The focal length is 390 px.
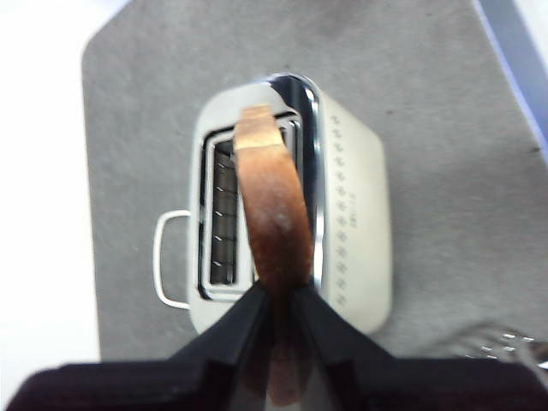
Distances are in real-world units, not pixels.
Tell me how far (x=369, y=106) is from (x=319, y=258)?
0.268 metres

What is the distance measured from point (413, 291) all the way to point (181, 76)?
563 millimetres

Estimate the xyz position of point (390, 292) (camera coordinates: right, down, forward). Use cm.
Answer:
(12.4, 9.7, 43.6)

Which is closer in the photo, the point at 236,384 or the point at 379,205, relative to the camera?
the point at 236,384

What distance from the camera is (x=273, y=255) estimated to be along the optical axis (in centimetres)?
10.7

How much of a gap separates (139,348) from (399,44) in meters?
0.643

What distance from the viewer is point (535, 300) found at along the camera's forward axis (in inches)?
14.74

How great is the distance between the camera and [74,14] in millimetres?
979

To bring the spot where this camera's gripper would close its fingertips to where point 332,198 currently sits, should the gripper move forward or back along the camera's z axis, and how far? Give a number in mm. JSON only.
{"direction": "forward", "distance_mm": 200}

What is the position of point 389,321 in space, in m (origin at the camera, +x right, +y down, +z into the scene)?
(0.126, 0.134, 0.452)

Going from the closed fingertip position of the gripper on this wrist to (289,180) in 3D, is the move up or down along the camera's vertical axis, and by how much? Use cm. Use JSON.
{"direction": "up", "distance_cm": 3.4}

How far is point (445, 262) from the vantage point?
16.72 inches

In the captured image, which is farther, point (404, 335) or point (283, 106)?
point (404, 335)

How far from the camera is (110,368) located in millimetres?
57

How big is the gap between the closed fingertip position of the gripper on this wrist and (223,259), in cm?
26.9

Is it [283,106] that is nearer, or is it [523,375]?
[523,375]

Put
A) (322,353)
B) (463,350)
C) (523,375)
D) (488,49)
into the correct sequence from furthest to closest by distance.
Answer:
(488,49) → (463,350) → (322,353) → (523,375)

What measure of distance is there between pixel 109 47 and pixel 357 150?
75.7 cm

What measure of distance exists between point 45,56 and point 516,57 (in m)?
0.965

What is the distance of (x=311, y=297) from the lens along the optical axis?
0.109 metres

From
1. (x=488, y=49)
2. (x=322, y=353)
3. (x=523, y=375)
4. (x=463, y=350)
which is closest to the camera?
(x=523, y=375)

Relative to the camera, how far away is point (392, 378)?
5.4cm

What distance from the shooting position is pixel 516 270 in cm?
38.7

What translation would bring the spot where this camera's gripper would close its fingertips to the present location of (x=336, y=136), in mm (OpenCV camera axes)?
(51, -90, 220)

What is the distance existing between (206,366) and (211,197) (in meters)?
0.347

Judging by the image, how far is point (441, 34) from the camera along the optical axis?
464 mm

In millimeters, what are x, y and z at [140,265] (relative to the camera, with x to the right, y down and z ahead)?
(-260, 112, 727)
